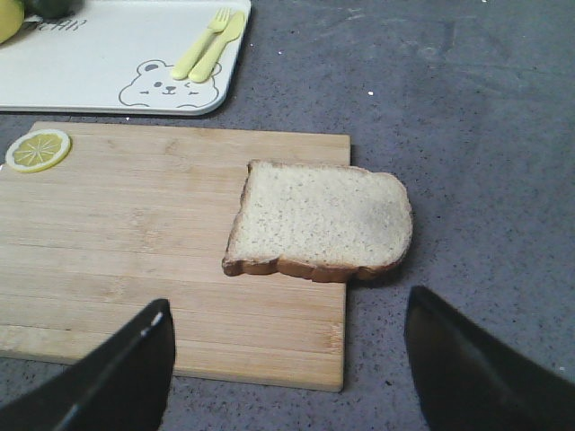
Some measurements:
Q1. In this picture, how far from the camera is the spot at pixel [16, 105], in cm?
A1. 49.2 cm

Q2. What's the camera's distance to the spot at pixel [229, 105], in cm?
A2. 49.8 cm

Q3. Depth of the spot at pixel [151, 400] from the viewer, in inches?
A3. 3.8 in

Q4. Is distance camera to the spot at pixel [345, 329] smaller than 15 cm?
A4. no

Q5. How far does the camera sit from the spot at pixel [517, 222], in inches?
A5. 14.8 in

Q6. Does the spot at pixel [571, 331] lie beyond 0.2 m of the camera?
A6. yes

